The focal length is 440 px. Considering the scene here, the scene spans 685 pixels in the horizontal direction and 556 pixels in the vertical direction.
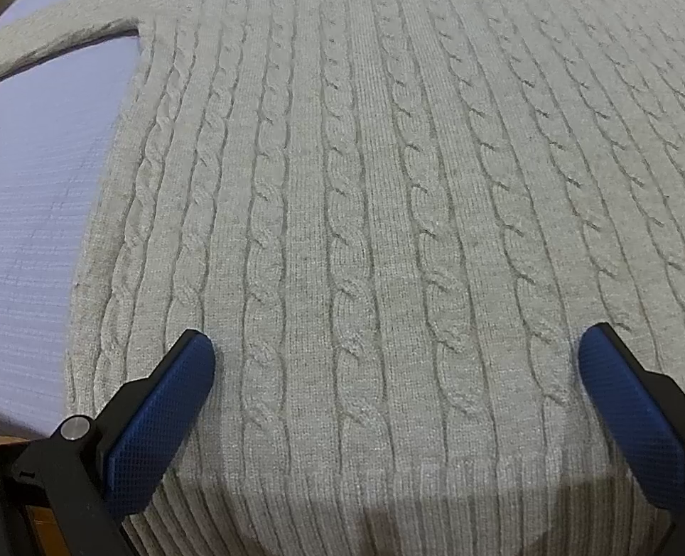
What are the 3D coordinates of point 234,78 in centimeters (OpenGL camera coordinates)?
(-5.0, 8.6, -17.6)

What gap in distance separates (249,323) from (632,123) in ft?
0.518

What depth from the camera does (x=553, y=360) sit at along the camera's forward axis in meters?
0.106

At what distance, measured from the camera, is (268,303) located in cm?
12.5

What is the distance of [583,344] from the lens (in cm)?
10.2

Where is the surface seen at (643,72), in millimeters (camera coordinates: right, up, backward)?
(138, 92, -150)

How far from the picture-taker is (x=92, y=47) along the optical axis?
0.758 feet

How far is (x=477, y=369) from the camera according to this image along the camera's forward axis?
10.8cm

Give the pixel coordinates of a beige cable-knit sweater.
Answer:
(398,143)

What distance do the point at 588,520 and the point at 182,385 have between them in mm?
108

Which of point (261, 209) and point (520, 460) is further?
point (261, 209)

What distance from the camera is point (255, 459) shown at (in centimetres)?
10.5

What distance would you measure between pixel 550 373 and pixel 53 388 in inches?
6.32

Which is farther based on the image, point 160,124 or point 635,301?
point 160,124

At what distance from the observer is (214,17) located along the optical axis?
20.7 cm

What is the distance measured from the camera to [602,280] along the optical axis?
0.113 metres

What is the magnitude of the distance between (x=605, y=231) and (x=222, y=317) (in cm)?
12.0

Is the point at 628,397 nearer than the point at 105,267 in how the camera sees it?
Yes
